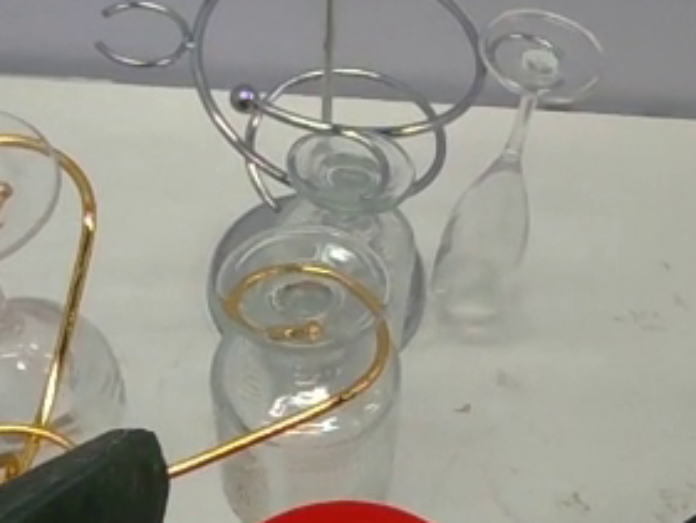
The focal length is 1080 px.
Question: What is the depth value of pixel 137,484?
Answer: 14.3 cm

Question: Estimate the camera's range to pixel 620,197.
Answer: 83.1 cm

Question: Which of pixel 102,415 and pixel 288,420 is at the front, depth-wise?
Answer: pixel 288,420

